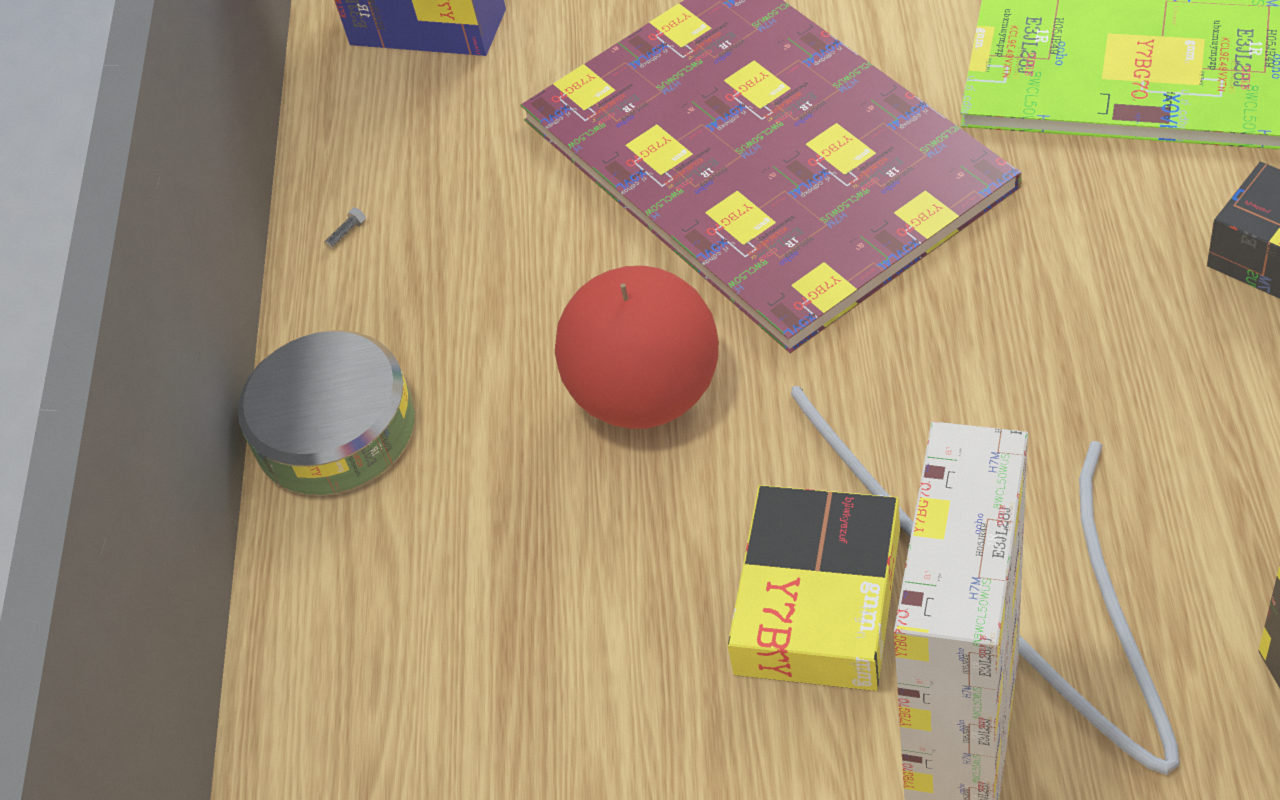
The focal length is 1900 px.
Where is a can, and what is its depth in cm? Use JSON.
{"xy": [327, 412], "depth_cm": 94.4}
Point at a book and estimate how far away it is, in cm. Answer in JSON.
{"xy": [770, 158], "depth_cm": 103.6}
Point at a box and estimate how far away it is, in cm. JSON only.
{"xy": [961, 613], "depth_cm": 66.7}
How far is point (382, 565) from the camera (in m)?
0.93
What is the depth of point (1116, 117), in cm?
102.2
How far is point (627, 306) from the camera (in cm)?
90.6
